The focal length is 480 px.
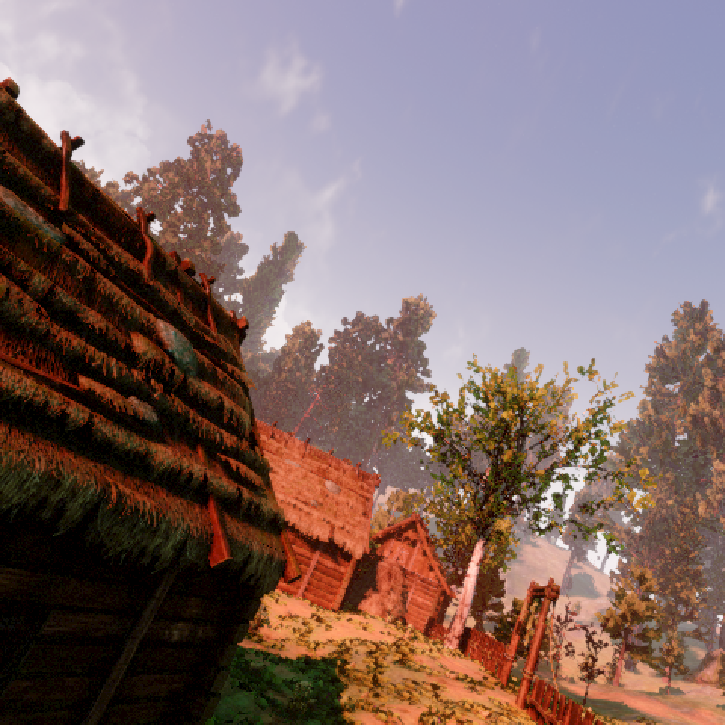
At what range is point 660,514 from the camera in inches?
2876

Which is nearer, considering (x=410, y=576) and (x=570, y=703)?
(x=570, y=703)

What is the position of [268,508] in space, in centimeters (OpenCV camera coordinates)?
(-164, 258, 841)

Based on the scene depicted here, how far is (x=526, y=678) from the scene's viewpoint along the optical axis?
551 inches

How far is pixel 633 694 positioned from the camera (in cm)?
4105

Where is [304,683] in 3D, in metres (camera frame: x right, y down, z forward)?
(-1.29, 7.22, 10.55)

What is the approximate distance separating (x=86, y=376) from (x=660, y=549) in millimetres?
85687

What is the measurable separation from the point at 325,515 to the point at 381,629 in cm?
747

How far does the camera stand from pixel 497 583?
48.5 metres

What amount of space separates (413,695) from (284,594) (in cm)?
1112

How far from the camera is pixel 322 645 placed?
1737 cm

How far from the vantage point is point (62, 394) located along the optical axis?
17.9 ft

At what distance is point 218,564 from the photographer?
6.52 m

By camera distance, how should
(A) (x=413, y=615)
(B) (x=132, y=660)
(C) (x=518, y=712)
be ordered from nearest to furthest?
1. (B) (x=132, y=660)
2. (C) (x=518, y=712)
3. (A) (x=413, y=615)

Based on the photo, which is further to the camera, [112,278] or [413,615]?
[413,615]

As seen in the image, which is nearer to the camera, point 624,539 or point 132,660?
point 132,660

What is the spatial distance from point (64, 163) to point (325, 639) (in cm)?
1741

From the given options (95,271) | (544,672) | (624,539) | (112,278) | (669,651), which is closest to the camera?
(95,271)

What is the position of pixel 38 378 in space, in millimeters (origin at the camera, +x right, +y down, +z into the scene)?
(-3465, 189, 5274)

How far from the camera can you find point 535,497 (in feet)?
90.7

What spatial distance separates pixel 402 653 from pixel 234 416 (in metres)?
12.2

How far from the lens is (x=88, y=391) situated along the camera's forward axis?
227 inches

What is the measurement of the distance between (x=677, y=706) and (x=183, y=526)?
171 feet
